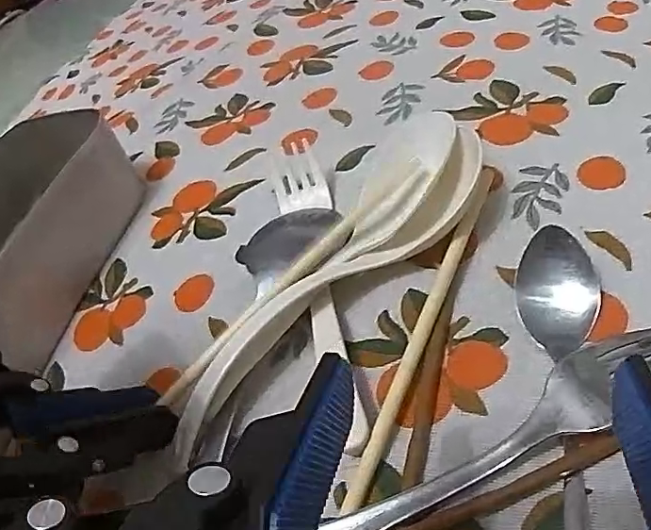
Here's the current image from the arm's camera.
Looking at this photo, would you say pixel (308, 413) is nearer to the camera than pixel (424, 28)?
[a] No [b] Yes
[b]
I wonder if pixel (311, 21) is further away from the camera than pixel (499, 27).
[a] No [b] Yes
[b]
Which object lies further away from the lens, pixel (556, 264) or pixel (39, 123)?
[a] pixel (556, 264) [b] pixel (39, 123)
[b]
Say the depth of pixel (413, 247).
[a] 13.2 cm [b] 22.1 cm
[b]
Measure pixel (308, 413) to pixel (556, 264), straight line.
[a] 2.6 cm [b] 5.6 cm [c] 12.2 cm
[c]
